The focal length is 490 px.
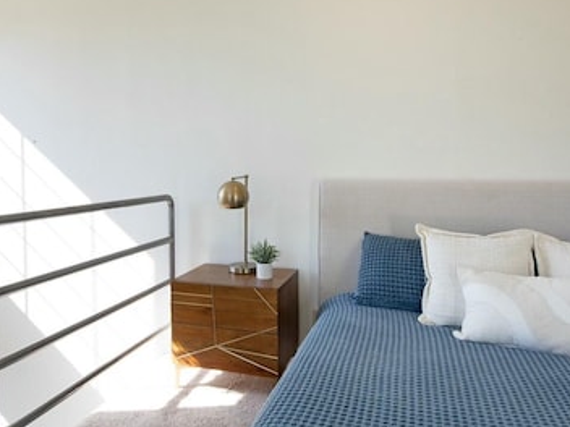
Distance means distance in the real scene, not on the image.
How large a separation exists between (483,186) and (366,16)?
107 centimetres

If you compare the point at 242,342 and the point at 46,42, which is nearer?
the point at 242,342

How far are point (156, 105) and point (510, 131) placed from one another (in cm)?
198

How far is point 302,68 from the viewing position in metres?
2.71

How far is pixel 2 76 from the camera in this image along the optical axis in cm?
319

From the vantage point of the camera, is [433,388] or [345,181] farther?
[345,181]

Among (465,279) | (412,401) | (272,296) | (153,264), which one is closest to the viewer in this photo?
(412,401)

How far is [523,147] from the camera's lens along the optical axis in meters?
2.51

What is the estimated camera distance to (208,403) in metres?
2.38

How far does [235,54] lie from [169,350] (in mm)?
1824

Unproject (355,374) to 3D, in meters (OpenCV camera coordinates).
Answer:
(0.21, 0.49, 1.59)

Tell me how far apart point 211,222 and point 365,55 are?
129cm

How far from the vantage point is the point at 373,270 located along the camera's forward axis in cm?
236

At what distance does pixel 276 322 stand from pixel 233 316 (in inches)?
8.3

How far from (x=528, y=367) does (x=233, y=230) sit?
168 cm

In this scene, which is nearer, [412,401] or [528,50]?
[412,401]

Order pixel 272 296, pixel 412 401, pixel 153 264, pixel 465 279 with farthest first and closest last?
1. pixel 153 264
2. pixel 272 296
3. pixel 465 279
4. pixel 412 401

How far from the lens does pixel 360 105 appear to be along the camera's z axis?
105 inches

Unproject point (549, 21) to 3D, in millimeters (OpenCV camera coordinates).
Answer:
(1286, -942, 2418)

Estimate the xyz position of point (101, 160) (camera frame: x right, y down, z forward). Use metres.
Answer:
(-1.18, -0.34, 3.07)

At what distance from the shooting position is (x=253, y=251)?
2640 mm

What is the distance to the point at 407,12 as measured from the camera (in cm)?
256

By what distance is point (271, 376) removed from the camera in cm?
243
